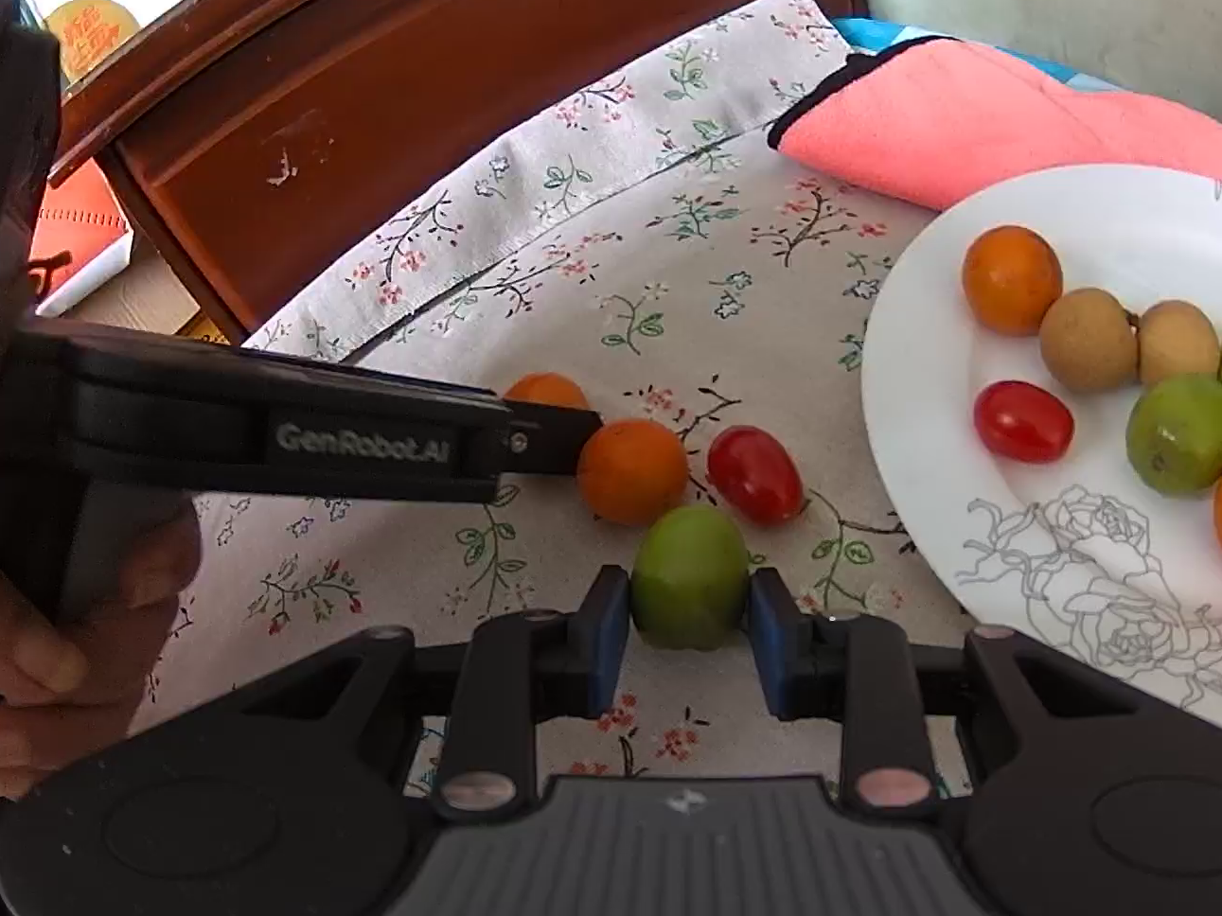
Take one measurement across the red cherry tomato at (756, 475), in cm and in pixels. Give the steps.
True span ≈ 3.0 cm
Opposite edges: (717, 436), (795, 514)
Span in pixels = √((795 - 717)² + (514 - 436)²) = 110 px
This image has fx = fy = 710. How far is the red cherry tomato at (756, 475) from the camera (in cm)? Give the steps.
Depth = focal length × true span / span in pixels = 710 × 3.0 / 110 = 19.4 cm
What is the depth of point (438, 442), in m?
0.121
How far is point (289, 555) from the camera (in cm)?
22.7
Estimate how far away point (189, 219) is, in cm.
26.3
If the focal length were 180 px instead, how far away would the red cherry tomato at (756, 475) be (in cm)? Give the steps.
Depth = focal length × true span / span in pixels = 180 × 3.0 / 110 = 4.9 cm
